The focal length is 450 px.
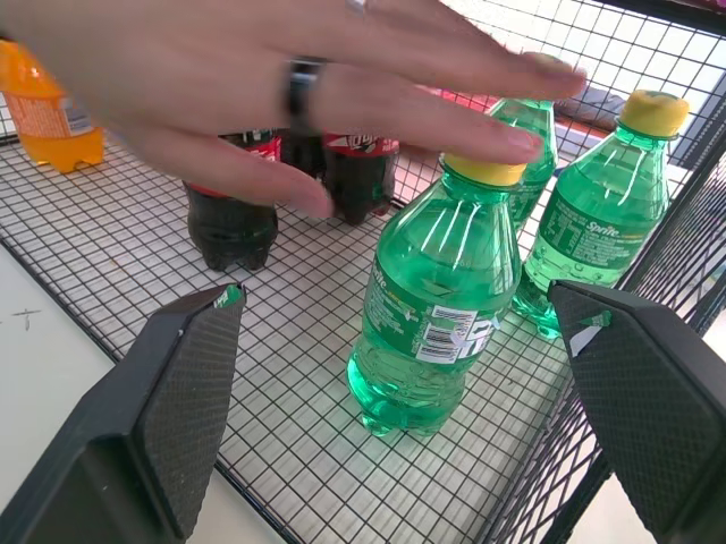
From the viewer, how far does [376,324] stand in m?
0.199

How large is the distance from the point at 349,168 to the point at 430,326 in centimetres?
19.3

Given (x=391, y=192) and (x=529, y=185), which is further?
(x=391, y=192)

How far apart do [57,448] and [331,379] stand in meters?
0.221

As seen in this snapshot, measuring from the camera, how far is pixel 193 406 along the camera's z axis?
71 millimetres

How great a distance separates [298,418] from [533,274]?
0.181 metres

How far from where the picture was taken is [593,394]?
0.278 ft

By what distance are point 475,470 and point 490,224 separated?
146 millimetres

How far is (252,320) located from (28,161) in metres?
0.287

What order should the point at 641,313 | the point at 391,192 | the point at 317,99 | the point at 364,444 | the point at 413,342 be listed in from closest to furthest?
the point at 641,313, the point at 317,99, the point at 413,342, the point at 364,444, the point at 391,192

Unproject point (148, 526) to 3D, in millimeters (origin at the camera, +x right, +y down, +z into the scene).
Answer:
(-30, 36, 63)

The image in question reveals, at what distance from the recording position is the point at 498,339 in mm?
316

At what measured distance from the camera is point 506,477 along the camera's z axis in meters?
0.238

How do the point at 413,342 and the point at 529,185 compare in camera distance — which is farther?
the point at 529,185

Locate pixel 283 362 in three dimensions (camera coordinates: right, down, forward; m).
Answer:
(-0.046, 0.055, 0.273)

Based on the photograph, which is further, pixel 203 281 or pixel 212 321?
pixel 203 281

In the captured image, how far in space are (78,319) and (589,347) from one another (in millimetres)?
286

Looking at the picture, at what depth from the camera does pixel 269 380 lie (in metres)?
0.263

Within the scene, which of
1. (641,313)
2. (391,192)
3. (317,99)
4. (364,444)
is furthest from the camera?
(391,192)

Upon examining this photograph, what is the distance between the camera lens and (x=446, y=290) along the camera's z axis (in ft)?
0.567

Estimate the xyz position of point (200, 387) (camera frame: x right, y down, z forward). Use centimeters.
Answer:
(-2.7, 1.9, 7.5)

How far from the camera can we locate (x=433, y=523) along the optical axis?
21.8 cm

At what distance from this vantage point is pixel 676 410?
0.063 meters
